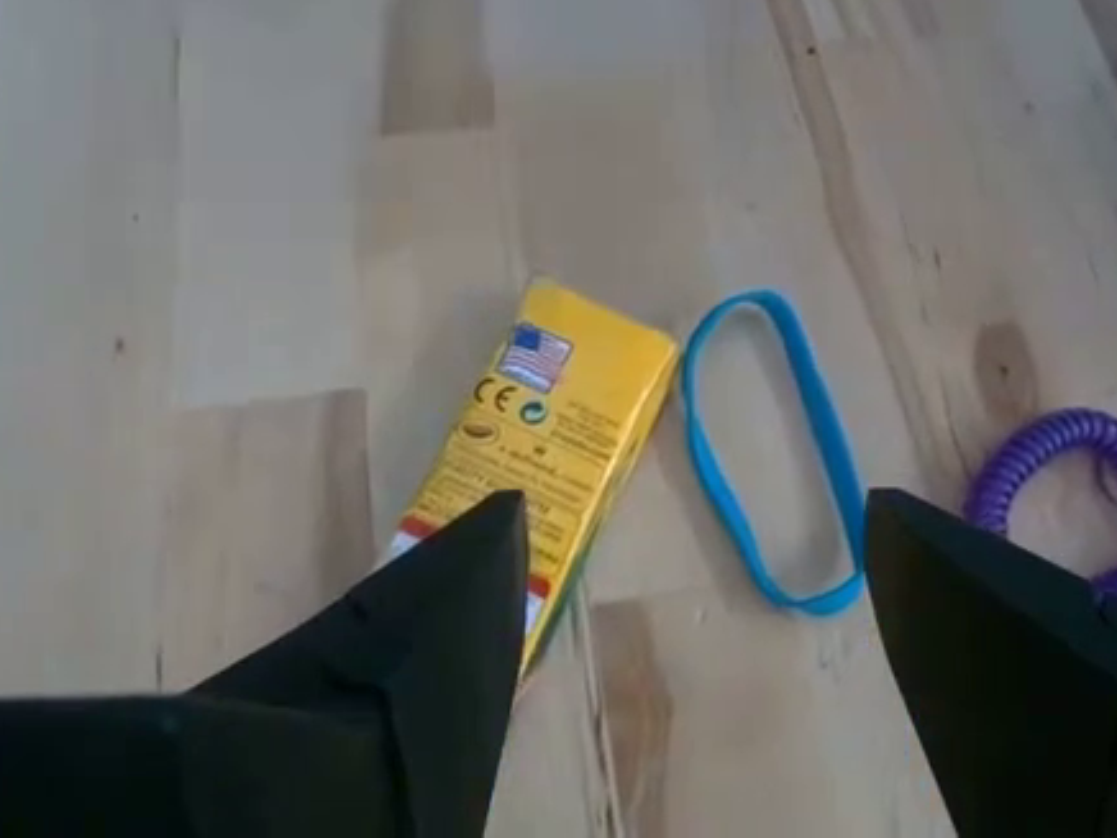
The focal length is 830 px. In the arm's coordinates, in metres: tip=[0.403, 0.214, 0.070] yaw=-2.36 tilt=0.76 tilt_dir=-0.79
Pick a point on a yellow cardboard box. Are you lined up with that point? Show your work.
Yellow cardboard box: at (529, 439)
Spot straight below the gripper: (682, 598)
Gap right in the image ≈ -0.033 m
Gap up in the image ≈ 0.031 m
Image right, in the arm's axes = (cos(yaw), sin(yaw)) = (cos(-2.36), sin(-2.36)) = (-0.710, -0.704)
Image up, in the arm's axes = (-sin(yaw), cos(yaw)) = (0.704, -0.710)
Move = gap right × image right + gap up × image up = -0.033 × (-0.710, -0.704) + 0.031 × (0.704, -0.710) = (0.045, 0.001) m
New position = tip + move = (0.403, 0.214) + (0.045, 0.001) = (0.448, 0.215) m
Length of the move = √(0.045² + 0.001²) = 0.045 m
Lined up (within 0.02 m)? 0.045 ≥ 0.02, so no
